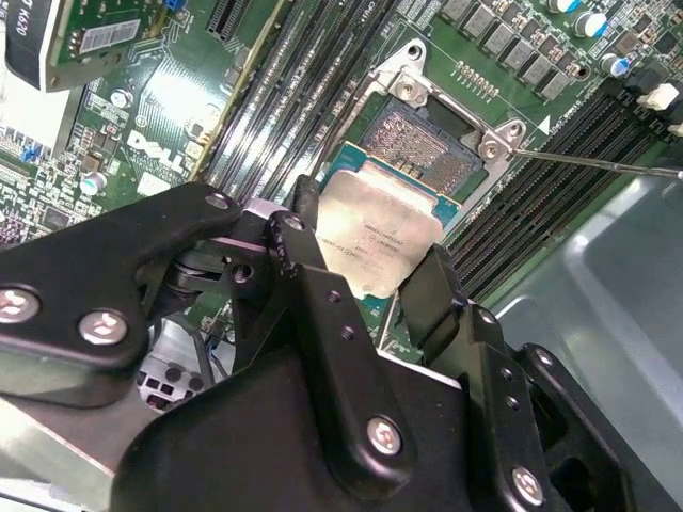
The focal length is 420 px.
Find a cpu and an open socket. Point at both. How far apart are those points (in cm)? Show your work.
Cpu: pixel (379, 241), depth ≈ 14.6 cm
Open socket: pixel (423, 143), depth ≈ 18.6 cm
Offset across the image ≈ 5.0 cm
Depth offset = 18.6 − 14.6 = 4.0 cm
Straight-line distance = √(offset across the image² + depth offset²) = √(5.0² + 4.0²) = 6.4 cm
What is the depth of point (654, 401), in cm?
14.7
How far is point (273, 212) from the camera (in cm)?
11.6
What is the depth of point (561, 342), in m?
0.192
